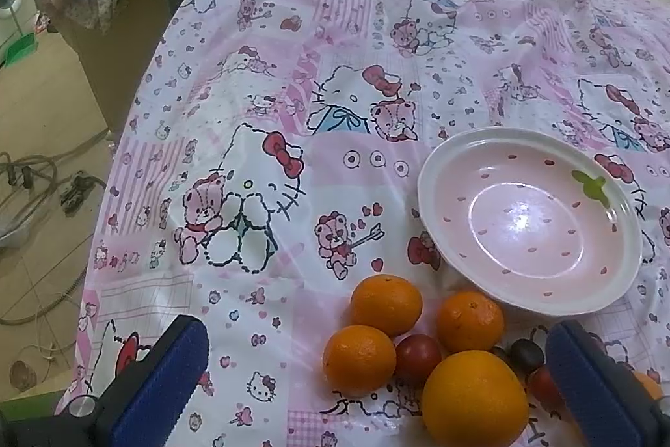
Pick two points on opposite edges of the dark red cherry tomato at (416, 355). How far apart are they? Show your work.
Actual size ≈ 3.2 cm
Edges: (398, 379), (431, 337)
Apparent size = sqrt((431 - 398)^2 + (379 - 337)^2) = 53 px
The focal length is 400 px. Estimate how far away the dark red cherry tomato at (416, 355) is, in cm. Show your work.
Distance from the camera = focal length * actual size / apparent size = 400 * 3.2 / 53 = 24.2 cm
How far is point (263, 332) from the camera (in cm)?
23.4
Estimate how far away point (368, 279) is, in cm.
25.2
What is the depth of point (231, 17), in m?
0.437
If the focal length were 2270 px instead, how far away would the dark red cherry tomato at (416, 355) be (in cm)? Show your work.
Distance from the camera = focal length * actual size / apparent size = 2270 * 3.2 / 53 = 137.1 cm
